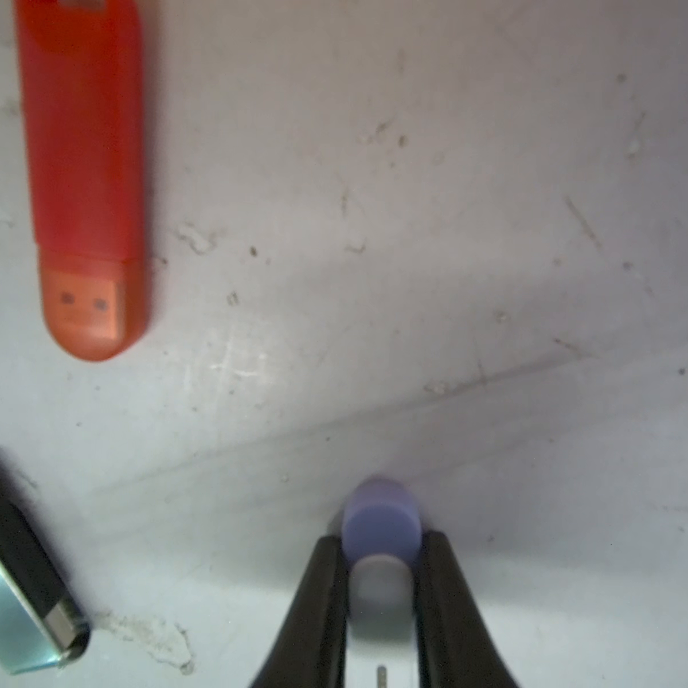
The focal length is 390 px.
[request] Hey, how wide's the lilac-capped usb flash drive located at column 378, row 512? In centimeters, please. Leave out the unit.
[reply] 1.8
